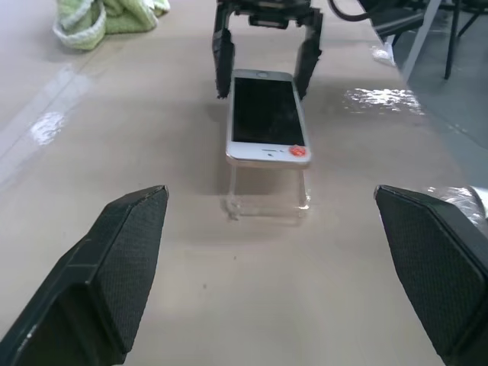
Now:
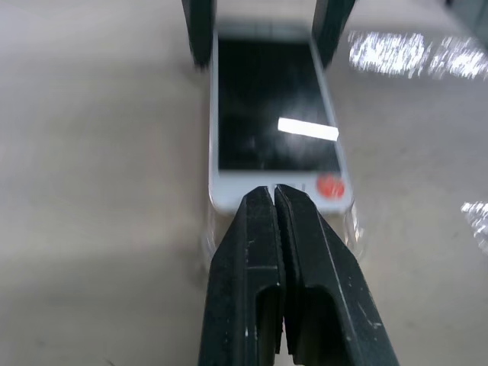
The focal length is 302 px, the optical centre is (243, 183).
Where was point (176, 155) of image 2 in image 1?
[210, 152]
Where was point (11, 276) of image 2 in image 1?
hidden
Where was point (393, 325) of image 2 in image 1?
[324, 235]
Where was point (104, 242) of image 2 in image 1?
[172, 195]
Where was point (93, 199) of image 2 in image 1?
[164, 174]
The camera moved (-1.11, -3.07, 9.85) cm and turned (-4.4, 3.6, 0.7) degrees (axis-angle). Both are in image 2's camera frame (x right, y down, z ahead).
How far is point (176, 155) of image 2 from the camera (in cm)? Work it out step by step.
In image 1: (210, 152)
Lens distortion: small
Corrected for the turn = (210, 152) rotated by (4.4, -3.6, -0.7) degrees = (190, 128)
Shift in y = 128 - 155 = -27 px
Pixels from centre = 128 - 183 = -55 px
Depth = (focal length * move down - pixels from centre * move ahead) / shift = (302 * (-3.07) - (-55) * 9.85) / (-27) = (-927.14 - (-541.75)) / (-27) = -385.39 / (-27) = 14.3 cm
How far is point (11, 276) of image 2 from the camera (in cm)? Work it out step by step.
In image 1: hidden, so can't triangulate
Depth by eye ~ 10.8 cm
